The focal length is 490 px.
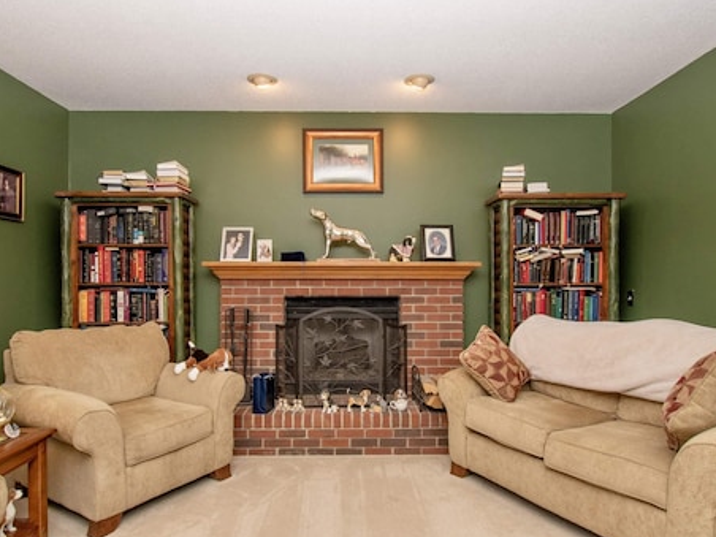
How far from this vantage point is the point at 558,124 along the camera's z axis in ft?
12.9

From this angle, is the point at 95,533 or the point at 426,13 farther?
the point at 426,13

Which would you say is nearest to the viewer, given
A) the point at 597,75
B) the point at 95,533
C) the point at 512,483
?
the point at 95,533

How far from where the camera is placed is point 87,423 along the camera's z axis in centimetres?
203

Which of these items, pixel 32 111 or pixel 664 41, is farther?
pixel 32 111

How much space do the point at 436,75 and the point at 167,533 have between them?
2.96 m

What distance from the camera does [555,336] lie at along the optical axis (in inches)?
116

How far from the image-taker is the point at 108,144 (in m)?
3.77

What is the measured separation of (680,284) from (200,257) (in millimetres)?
3337

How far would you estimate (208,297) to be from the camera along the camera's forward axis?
378 centimetres

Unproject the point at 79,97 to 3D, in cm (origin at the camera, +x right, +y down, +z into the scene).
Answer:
(-201, -123, 350)

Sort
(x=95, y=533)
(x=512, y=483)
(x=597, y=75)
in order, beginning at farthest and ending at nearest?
1. (x=597, y=75)
2. (x=512, y=483)
3. (x=95, y=533)

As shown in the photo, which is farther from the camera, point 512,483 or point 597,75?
point 597,75

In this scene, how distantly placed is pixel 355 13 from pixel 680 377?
228 centimetres

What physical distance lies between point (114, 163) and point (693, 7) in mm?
3792

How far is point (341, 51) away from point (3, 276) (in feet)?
8.23

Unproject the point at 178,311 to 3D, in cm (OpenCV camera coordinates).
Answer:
(-128, 31, 342)

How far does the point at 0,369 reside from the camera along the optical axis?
9.75 ft

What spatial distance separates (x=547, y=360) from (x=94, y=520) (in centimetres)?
249

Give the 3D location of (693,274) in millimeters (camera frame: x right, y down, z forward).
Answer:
(2031, 43, 2985)

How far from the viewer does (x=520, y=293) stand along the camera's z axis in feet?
12.0

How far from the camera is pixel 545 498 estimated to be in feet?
7.34

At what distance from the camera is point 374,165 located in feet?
12.6
